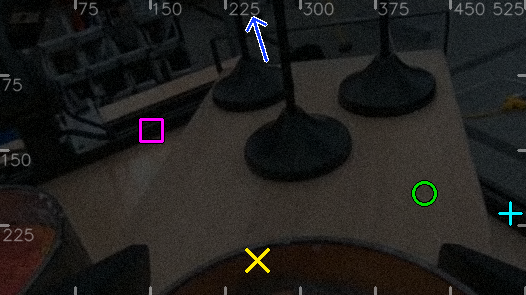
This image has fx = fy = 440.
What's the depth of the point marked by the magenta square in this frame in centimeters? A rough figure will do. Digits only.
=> 66
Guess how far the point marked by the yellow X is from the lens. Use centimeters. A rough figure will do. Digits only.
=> 9
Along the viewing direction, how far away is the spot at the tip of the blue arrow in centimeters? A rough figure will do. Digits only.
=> 385
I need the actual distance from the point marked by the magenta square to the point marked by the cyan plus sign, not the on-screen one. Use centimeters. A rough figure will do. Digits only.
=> 48
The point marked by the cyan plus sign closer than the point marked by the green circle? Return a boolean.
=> False
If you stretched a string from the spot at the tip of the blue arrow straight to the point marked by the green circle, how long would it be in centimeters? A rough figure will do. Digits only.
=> 379
